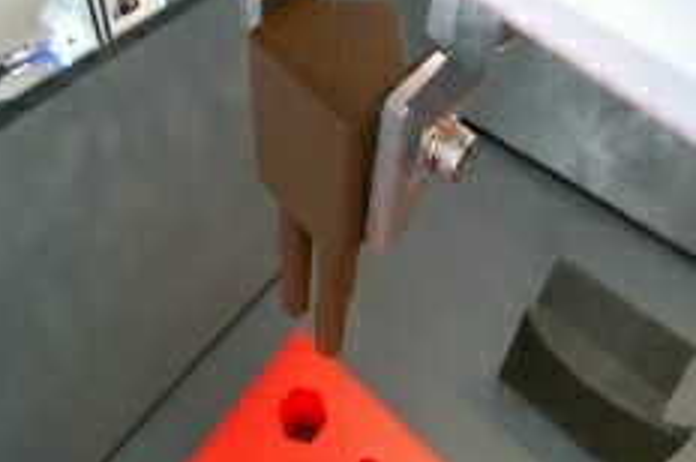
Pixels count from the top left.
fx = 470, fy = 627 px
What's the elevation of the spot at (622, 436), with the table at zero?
Its height is 37 mm.

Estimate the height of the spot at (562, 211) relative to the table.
Its height is 0 mm.

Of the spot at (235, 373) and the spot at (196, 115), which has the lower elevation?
It's the spot at (235, 373).

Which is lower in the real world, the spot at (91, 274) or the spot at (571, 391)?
It's the spot at (571, 391).

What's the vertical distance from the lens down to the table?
It's 375 mm up.

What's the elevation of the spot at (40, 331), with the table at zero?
Its height is 77 mm.

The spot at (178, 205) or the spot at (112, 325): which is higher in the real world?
The spot at (178, 205) is higher.

